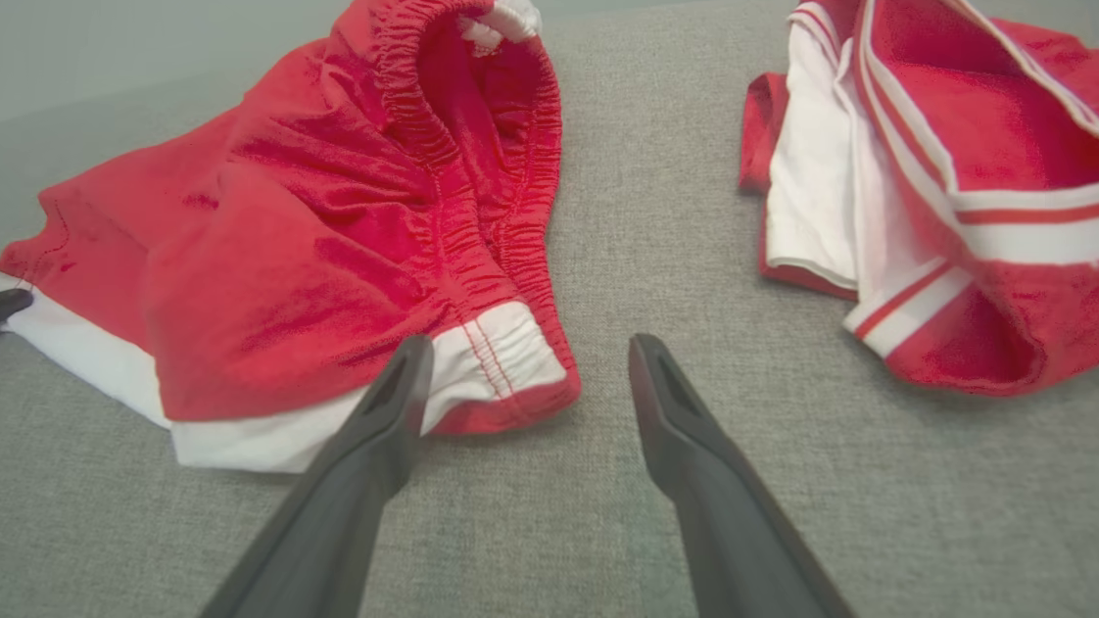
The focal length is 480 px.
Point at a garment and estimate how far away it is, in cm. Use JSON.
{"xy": [314, 232], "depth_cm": 13.0}
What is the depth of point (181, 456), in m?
0.13
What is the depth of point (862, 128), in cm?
16.3
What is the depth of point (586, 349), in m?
0.16
